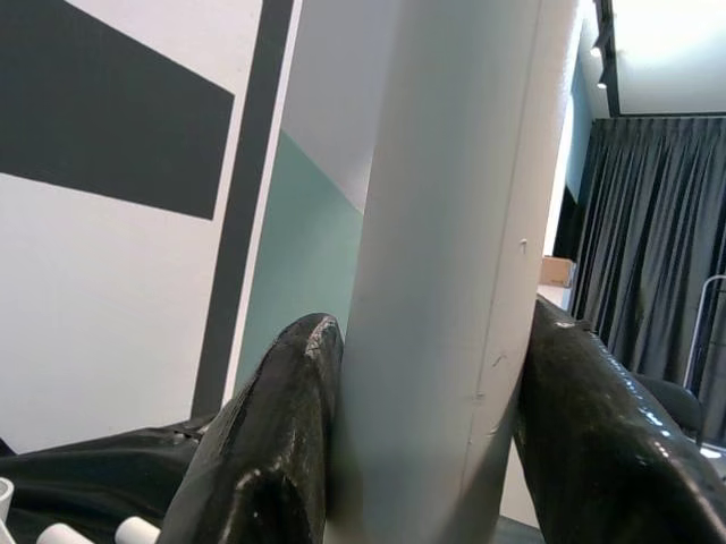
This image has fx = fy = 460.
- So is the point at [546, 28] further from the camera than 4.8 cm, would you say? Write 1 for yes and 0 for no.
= 1
